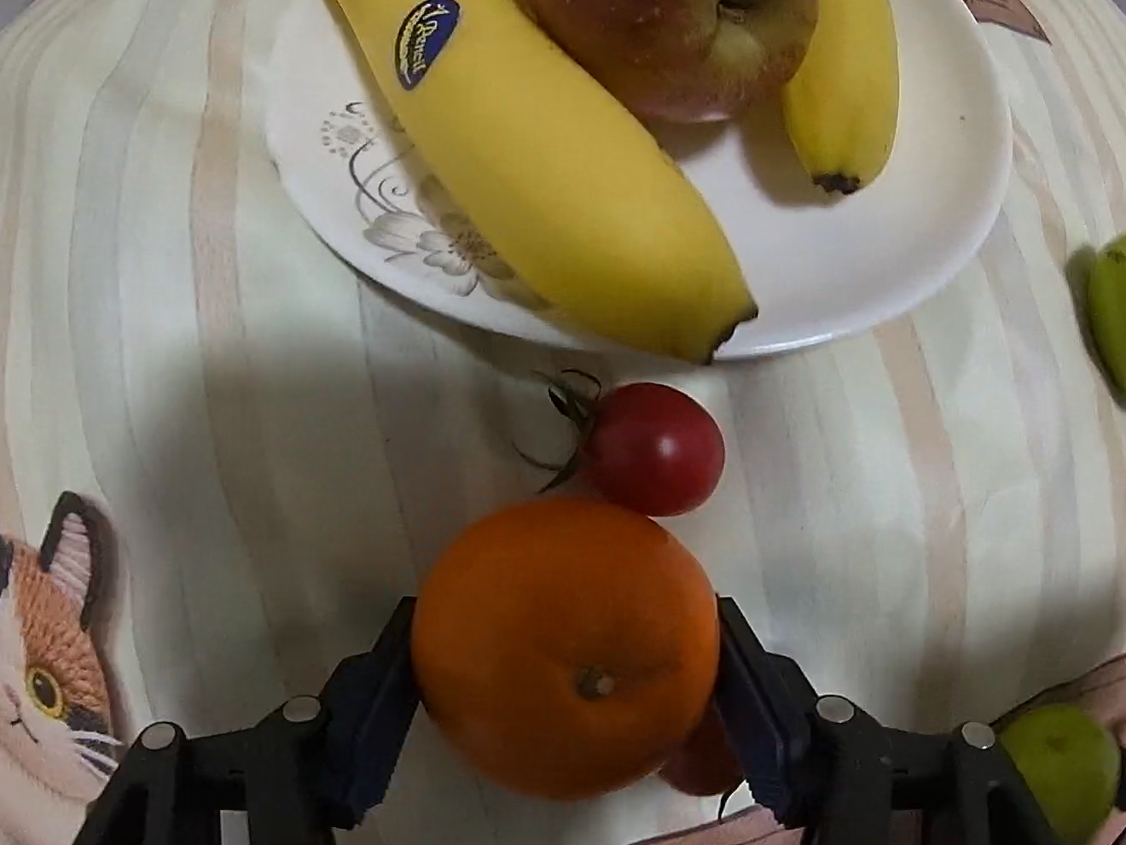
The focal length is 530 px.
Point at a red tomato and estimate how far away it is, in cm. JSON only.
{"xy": [656, 448], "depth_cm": 9.5}
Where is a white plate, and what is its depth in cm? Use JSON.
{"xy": [946, 230], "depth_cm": 8.8}
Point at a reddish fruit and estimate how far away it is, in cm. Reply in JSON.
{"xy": [703, 760], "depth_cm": 9.8}
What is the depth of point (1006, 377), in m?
0.094
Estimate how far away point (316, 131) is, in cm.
9.1
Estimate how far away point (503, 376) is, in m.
0.106
